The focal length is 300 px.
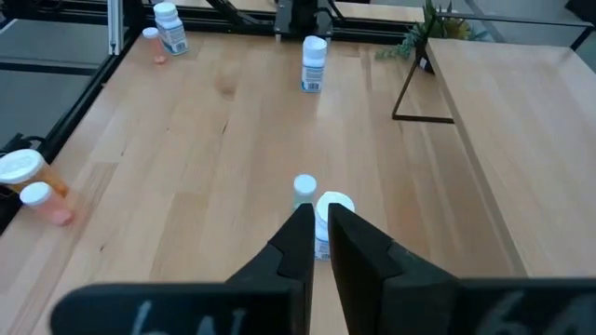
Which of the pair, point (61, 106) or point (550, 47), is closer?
point (550, 47)

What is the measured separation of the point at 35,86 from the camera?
1.983 ft

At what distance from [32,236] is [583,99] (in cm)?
66.0

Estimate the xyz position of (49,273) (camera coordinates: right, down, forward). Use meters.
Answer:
(-0.279, 0.123, 0.335)

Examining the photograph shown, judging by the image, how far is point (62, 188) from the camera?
39.0 cm

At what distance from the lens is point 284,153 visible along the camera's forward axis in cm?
45.9

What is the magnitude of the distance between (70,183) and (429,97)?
598mm

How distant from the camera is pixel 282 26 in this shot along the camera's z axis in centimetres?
64.3

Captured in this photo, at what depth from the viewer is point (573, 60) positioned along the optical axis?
0.379 m

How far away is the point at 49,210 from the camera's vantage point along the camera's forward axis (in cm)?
34.7

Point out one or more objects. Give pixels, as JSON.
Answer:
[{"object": "white bottle", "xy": [341, 198]}]

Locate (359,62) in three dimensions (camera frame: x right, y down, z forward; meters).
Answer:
(0.129, -0.209, 0.615)

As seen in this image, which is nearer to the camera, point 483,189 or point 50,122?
point 483,189

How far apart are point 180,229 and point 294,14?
498 millimetres

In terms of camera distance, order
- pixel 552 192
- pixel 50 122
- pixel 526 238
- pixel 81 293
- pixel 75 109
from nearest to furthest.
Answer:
pixel 81 293, pixel 526 238, pixel 552 192, pixel 75 109, pixel 50 122

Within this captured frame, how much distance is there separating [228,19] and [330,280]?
0.586m

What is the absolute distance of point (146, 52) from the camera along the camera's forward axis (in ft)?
1.982

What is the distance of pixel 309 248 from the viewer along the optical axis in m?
0.071
